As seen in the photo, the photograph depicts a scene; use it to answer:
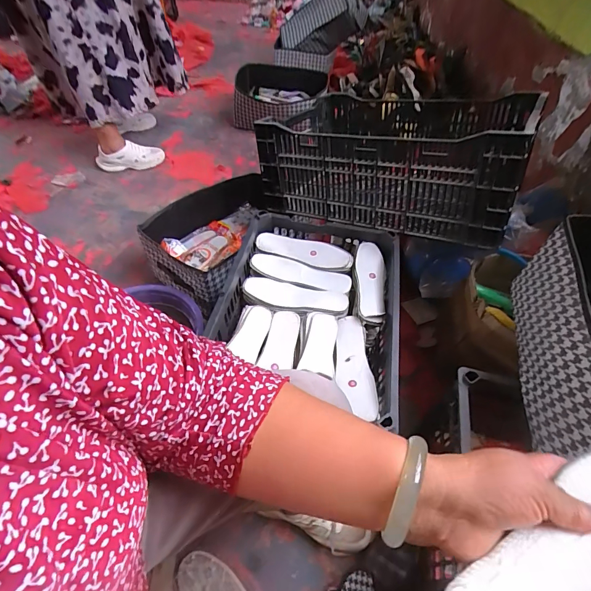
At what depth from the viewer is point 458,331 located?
789 mm

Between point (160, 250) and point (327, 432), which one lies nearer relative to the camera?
point (327, 432)

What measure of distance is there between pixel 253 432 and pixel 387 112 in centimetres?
115.7

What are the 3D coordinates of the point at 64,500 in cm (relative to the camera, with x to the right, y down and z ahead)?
(-12.5, 11.1, 19.2)

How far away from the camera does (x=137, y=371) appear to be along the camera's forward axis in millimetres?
235

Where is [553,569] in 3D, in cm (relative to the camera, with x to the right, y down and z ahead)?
(16.2, 17.2, 22.3)

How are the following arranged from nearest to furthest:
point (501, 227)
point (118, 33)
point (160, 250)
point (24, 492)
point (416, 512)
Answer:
point (24, 492) < point (416, 512) < point (501, 227) < point (160, 250) < point (118, 33)

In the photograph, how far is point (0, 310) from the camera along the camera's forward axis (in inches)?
6.32

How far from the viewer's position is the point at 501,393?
61.1 cm

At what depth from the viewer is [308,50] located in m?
1.930

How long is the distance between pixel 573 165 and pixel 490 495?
45.68 inches

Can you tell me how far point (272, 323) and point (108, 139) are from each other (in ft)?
4.158

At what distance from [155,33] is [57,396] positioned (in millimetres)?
1798

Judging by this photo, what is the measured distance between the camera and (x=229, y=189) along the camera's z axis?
3.609 ft

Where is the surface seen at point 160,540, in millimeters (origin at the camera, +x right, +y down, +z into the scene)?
(-143, 261, 377)

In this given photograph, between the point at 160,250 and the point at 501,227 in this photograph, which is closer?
the point at 501,227

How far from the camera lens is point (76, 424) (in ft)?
0.696

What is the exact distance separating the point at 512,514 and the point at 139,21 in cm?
193.0

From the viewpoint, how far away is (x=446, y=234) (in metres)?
0.806

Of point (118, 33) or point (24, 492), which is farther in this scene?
point (118, 33)

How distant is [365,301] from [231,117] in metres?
1.413

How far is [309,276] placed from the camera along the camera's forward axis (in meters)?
0.816

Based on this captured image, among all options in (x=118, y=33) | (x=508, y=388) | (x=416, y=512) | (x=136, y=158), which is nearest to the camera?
(x=416, y=512)
